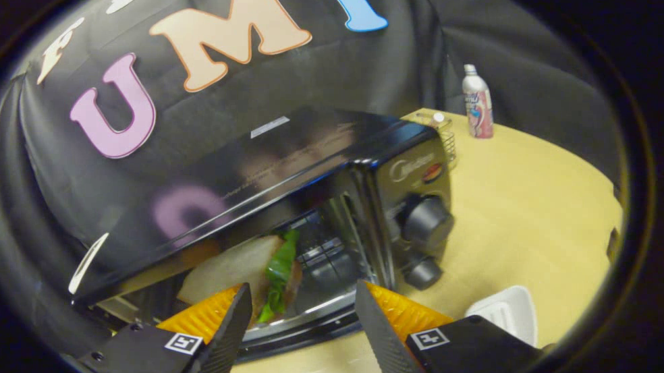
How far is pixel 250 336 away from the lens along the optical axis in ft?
0.53

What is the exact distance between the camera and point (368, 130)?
0.13 metres

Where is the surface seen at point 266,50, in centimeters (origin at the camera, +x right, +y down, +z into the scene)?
(-14.9, -39.3, 43.5)

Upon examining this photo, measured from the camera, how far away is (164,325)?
5.8cm

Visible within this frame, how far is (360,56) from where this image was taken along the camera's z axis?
53.1 cm

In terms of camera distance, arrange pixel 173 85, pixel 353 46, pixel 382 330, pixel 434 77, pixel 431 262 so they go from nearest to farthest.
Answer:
pixel 382 330 → pixel 431 262 → pixel 173 85 → pixel 353 46 → pixel 434 77

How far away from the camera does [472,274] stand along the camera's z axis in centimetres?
19.7

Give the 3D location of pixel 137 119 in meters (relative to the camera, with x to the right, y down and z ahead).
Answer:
(-0.501, -0.219, 0.386)

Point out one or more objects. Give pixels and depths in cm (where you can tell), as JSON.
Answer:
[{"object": "worktop", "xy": [532, 218]}, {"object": "glossy black toaster oven", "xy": [274, 177], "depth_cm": 11.4}, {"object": "bread-and-lettuce sandwich", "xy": [247, 269]}]

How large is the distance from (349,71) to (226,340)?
66.6 cm

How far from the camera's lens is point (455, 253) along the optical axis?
0.23m

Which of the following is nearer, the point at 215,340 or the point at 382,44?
the point at 215,340

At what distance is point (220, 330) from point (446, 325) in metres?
0.10

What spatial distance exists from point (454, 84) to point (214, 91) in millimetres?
871

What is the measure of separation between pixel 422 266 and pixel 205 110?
572 mm

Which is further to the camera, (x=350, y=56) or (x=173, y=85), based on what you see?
(x=350, y=56)

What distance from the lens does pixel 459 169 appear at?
36.4 centimetres

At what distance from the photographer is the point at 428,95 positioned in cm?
68.1
